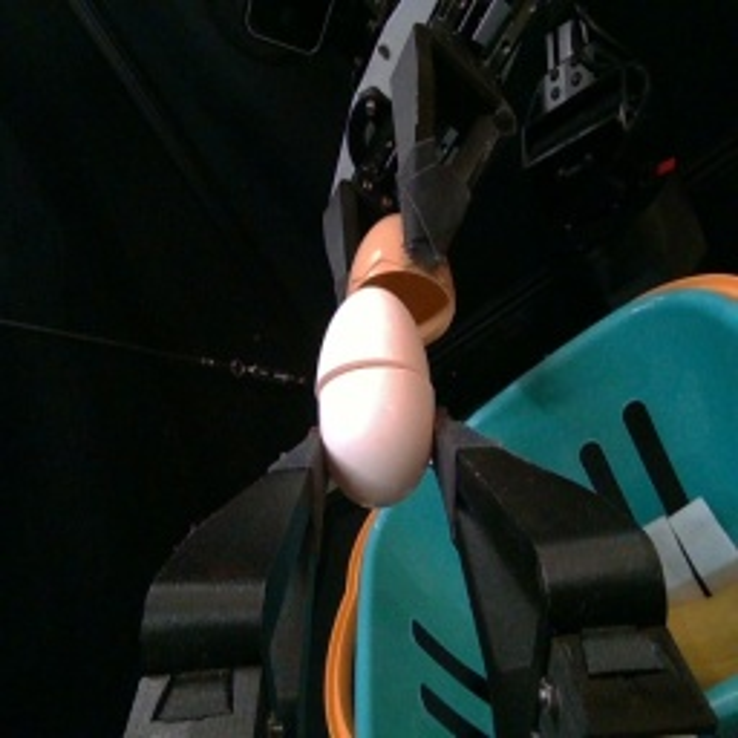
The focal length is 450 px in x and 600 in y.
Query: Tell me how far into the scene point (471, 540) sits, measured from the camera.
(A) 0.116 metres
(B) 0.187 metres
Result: A
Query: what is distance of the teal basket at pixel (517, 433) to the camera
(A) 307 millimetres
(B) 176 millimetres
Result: A
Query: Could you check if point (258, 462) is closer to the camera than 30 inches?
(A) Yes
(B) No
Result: A
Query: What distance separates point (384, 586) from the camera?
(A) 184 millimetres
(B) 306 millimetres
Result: B
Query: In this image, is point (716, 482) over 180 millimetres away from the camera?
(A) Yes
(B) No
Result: A
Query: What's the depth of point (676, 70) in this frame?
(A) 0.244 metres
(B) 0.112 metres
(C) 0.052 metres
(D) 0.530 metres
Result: D
